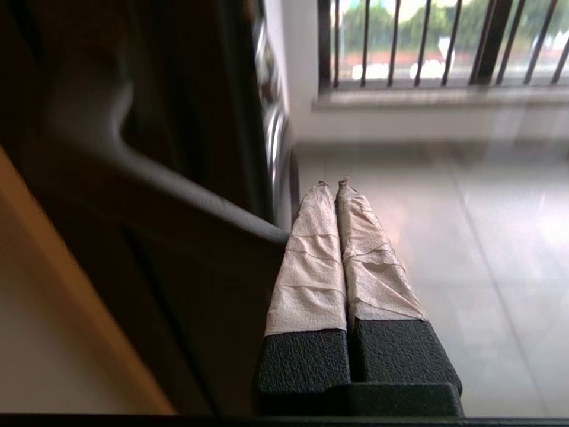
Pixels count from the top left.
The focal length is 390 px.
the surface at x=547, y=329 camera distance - 122 centimetres.
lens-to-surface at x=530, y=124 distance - 183 centimetres.
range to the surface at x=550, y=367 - 114 centimetres.
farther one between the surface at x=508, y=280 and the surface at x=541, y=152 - The surface at x=541, y=152.
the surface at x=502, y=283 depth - 136 centimetres.
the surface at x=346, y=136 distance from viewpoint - 196 centimetres.
